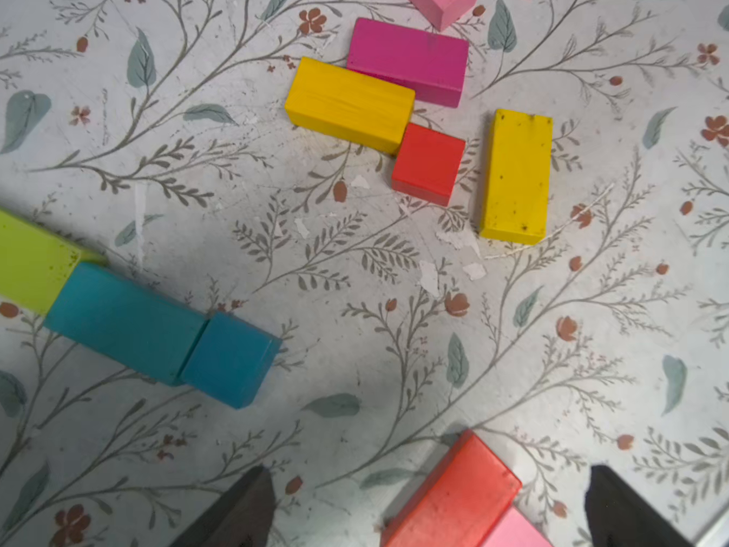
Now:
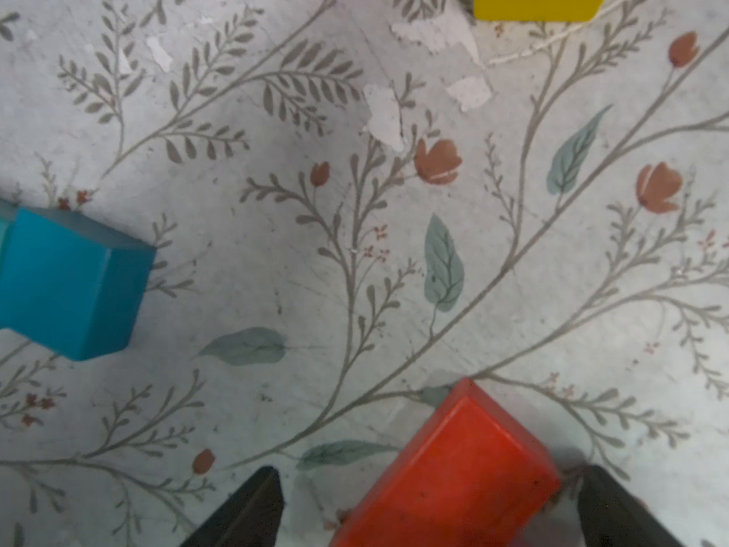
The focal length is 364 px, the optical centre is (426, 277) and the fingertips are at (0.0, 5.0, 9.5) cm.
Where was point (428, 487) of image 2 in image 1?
[451, 489]
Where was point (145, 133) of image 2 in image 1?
[285, 270]
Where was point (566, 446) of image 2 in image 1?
[523, 471]
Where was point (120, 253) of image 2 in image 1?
[272, 343]
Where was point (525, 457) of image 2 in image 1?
[504, 470]
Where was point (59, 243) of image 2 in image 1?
[238, 335]
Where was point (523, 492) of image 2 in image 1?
[504, 491]
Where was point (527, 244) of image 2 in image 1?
[502, 352]
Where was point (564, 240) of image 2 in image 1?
[521, 351]
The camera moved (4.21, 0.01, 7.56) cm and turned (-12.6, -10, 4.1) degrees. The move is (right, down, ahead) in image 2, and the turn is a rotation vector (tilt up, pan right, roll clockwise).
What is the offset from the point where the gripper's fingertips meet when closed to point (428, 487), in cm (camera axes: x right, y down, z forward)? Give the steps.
Match in image 1: (451, 489)
Lens distortion: small
Without the rotation = (451, 489) rotated by (12.6, 10, -4.1) degrees = (522, 393)
Disparity in x = 522 - 428 = 94 px
Pixels from centre = 522 - 426 = 96 px
Depth = (focal length * move right - pixels from centre * move ahead) / disparity = (364 * 4.21 - 96 * 7.56) / 94 = (1532.44 - 725.76) / 94 = 806.68 / 94 = 8.6 cm
Right of the camera ≈ 0.0 cm
Down from the camera ≈ 4.6 cm
From the fingertips = (right, down, depth) - fingertips = (0.0, 4.6, 8.6) - (0.0, 5.0, 9.5) = (0.0, -0.4, -0.9) cm
Between the fingers? yes
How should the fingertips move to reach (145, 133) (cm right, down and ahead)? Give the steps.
Match in image 1: (285, 270)
Lens distortion: small
Without the rotation = (285, 270) rotated by (12.6, 10, -4.1) degrees = (349, 198)
Disparity in x = 349 - 145 = 204 px
Pixels from centre = 349 - 426 = -77 px
Depth = (focal length * move right - pixels from centre * move ahead) / disparity = (364 * 4.21 - (-77) * 7.56) / 204 = (1532.44 - (-582.12)) / 204 = 2114.56 / 204 = 10.4 cm
Right of the camera ≈ -8.1 cm
Down from the camera ≈ -3.8 cm
From the fingertips = (right, down, depth) - fingertips = (-8.1, -3.8, 10.4) - (0.0, 5.0, 9.5) = (-8.1, -8.8, 0.9) cm
Between the fingers? no
